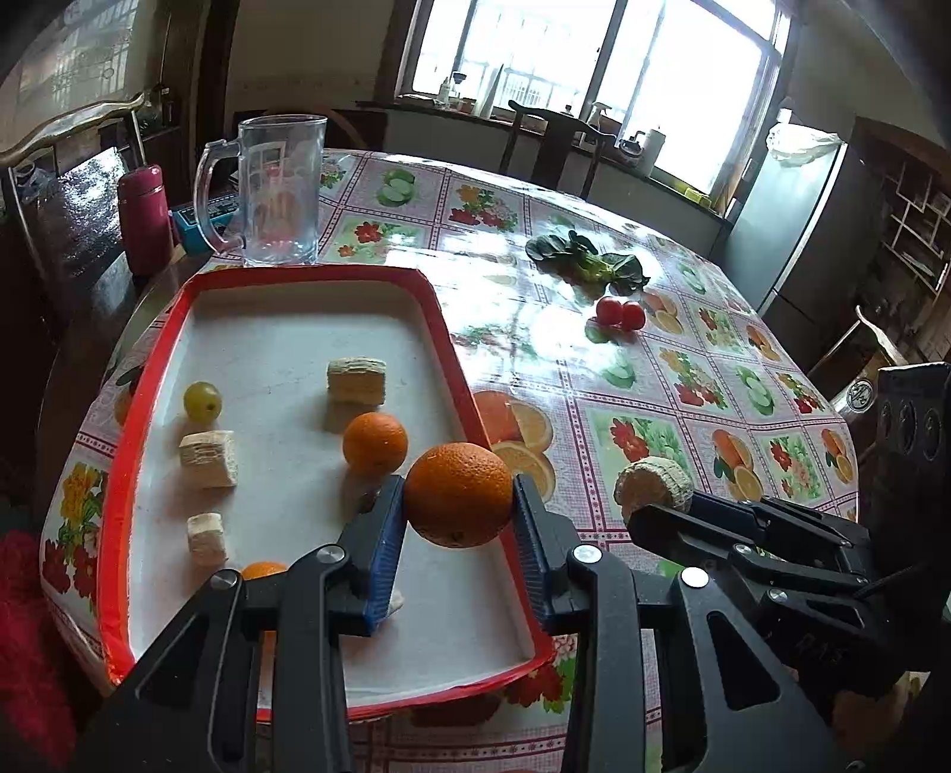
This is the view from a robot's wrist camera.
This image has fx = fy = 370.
- If the two were slid sideways, each keeping its distance from the camera, until they overlapped in the picture, which of the green grape at (202,402) or the round orange fruit at (459,494) would be on top?
- the round orange fruit
- Suppose the round orange fruit at (459,494) gets towed away from the green grape at (202,402). Which side of the round orange fruit at (459,494) is at the front, right or left?
- right
- To separate the round orange fruit at (459,494) from the green grape at (202,402) by inserting the gripper between them, on which side of the green grape at (202,402) does it enter in the image, left or right?
- right
- If both were the same real size, which would look bigger in the photo: the round orange fruit at (459,494) or the green grape at (202,402)?
- the round orange fruit
